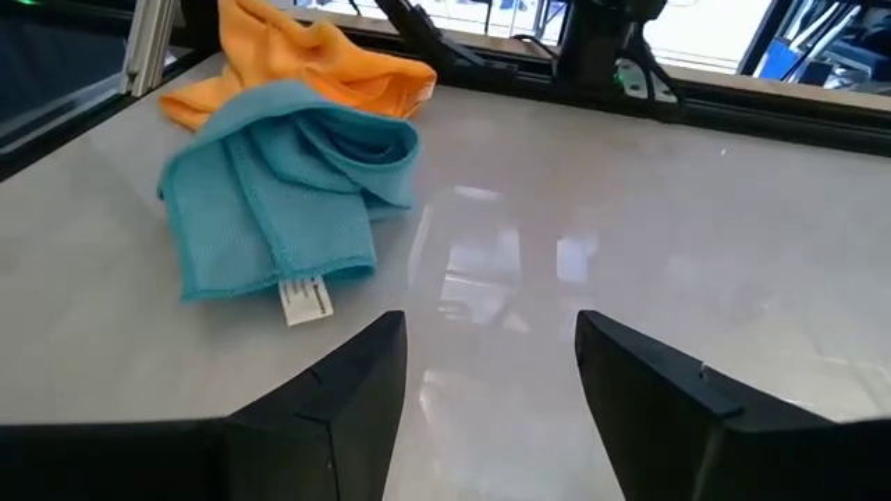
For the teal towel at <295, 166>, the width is 118 mm.
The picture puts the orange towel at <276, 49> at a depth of 342 mm.
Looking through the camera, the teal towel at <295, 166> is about 225 mm away.
